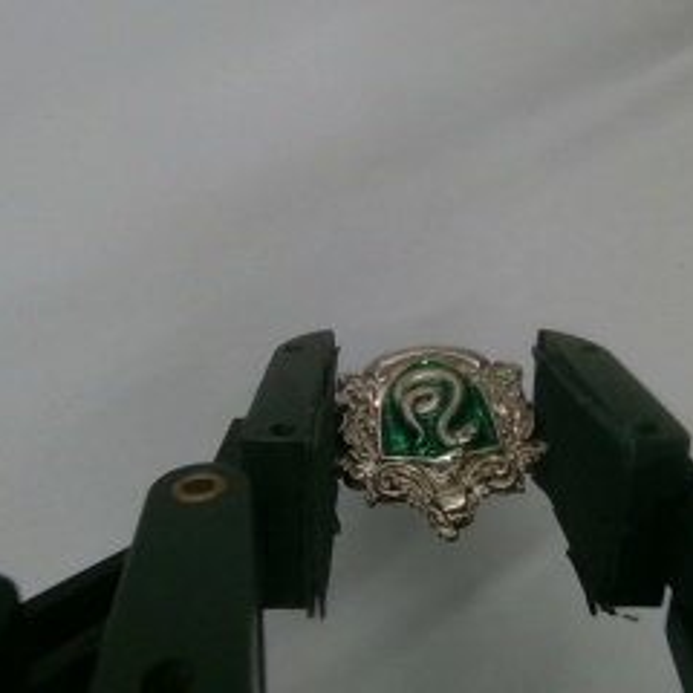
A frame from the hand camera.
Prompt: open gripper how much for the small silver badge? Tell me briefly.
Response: Maybe 2.8 centimetres.

